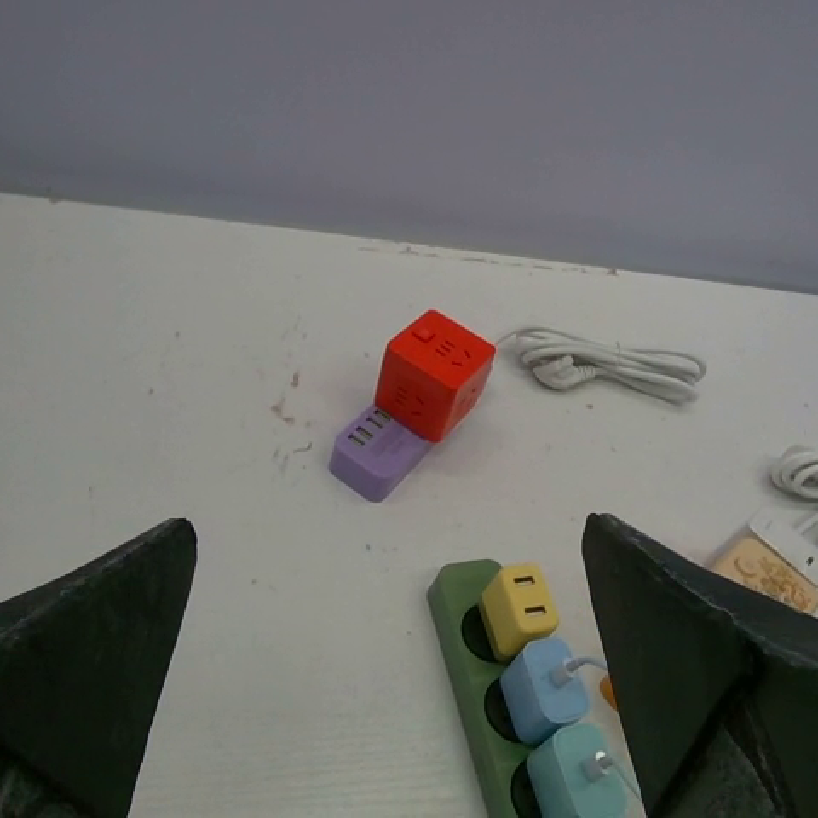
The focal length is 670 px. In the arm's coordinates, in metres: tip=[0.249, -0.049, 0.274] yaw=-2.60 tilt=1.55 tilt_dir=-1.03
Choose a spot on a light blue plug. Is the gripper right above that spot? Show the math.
Light blue plug: at (539, 706)
Spot straight below the gripper: (298, 786)
Offset right in the picture ≈ 0.112 m
Offset up in the picture ≈ 0.027 m
Picture right, in the arm's axes = (cos(yaw), sin(yaw)) = (cos(-2.60), sin(-2.60)) = (-0.857, -0.516)
Picture up, in the arm's axes = (-sin(yaw), cos(yaw)) = (0.516, -0.857)
Move = offset right · picture right + offset up · picture up = 0.112 · (-0.857, -0.516) + 0.027 · (0.516, -0.857) = (-0.082, -0.081) m
Target = tip + move = (0.249, -0.049) + (-0.082, -0.081) = (0.167, -0.130) m
Length of the move = √((-0.082)² + (-0.081)²) = 0.115 m
Lined up (within 0.02 m)? 0.115 ≥ 0.02, so no
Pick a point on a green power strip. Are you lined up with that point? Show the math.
Green power strip: at (455, 592)
Spot straight below the gripper: (298, 786)
Offset right in the picture ≈ 0.081 m
Offset up in the picture ≈ 0.104 m
Picture right, in the arm's axes = (cos(yaw), sin(yaw)) = (cos(-2.60), sin(-2.60)) = (-0.857, -0.516)
Picture up, in the arm's axes = (-sin(yaw), cos(yaw)) = (0.516, -0.857)
Move = offset right · picture right + offset up · picture up = 0.081 · (-0.857, -0.516) + 0.104 · (0.516, -0.857) = (-0.016, -0.131) m
Target = tip + move = (0.249, -0.049) + (-0.016, -0.131) = (0.233, -0.180) m
Length of the move = √((-0.016)² + (-0.131)²) = 0.132 m
Lined up (within 0.02 m)? 0.132 ≥ 0.02, so no
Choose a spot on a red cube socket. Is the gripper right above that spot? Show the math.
Red cube socket: at (437, 365)
Spot straight below the gripper: (298, 786)
Offset right in the picture ≈ 0.057 m
Offset up in the picture ≈ 0.236 m
Picture right, in the arm's axes = (cos(yaw), sin(yaw)) = (cos(-2.60), sin(-2.60)) = (-0.857, -0.516)
Picture up, in the arm's axes = (-sin(yaw), cos(yaw)) = (0.516, -0.857)
Move = offset right · picture right + offset up · picture up = 0.057 · (-0.857, -0.516) + 0.236 · (0.516, -0.857) = (0.073, -0.232) m
Target = tip + move = (0.249, -0.049) + (0.073, -0.232) = (0.322, -0.281) m
Length of the move = √(0.073² + (-0.232)²) = 0.243 m
Lined up (within 0.02 m)? 0.243 ≥ 0.02, so no
